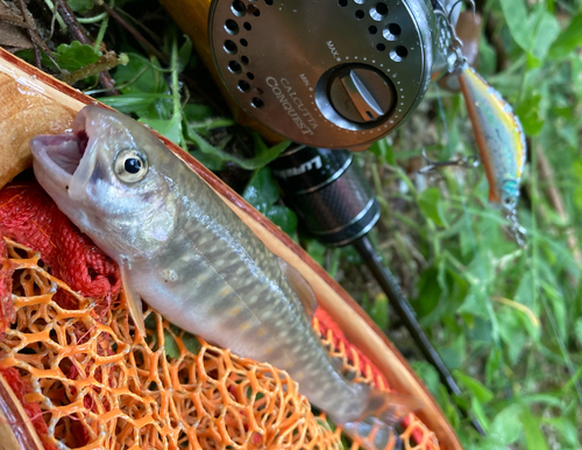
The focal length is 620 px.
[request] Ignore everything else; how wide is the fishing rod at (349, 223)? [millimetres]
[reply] 17
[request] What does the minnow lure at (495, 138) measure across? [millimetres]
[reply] 12
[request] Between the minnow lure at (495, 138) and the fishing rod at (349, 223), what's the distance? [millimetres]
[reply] 45
